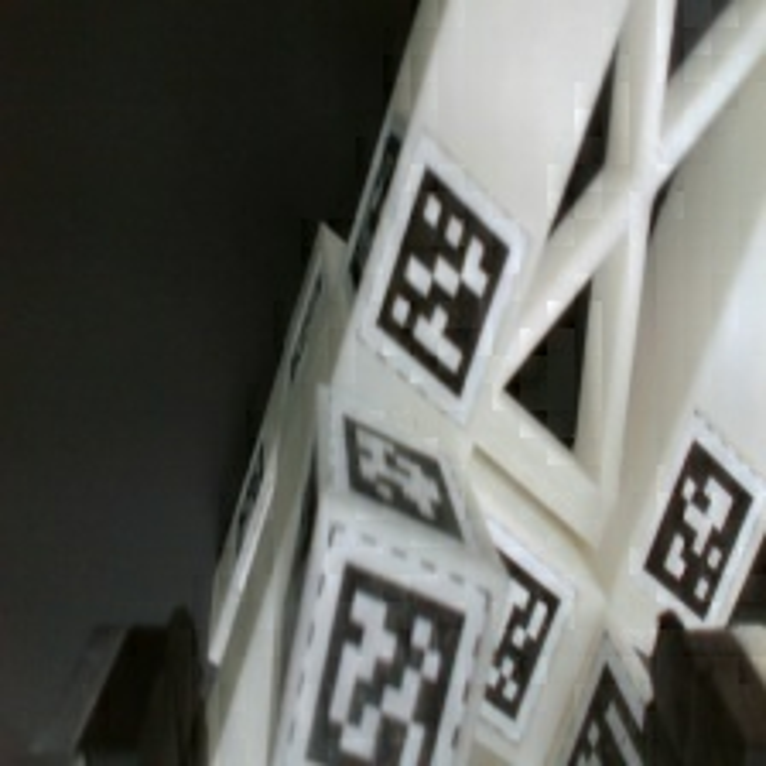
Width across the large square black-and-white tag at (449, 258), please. 0.025 m
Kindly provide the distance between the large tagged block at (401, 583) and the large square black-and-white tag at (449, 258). 0.039 m
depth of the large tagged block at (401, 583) 0.079 m
